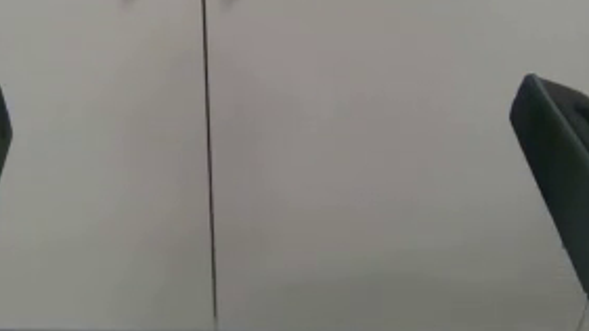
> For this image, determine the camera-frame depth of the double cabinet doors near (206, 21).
55.2 cm
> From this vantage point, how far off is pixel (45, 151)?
62.0 cm
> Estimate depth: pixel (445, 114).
62.3 cm
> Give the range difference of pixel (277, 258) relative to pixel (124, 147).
9.8 cm
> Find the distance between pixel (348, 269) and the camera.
73.5 cm
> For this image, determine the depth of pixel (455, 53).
58.6 cm
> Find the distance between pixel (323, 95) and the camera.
60.4 cm
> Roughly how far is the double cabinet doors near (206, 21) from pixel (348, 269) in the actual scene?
31.7 cm
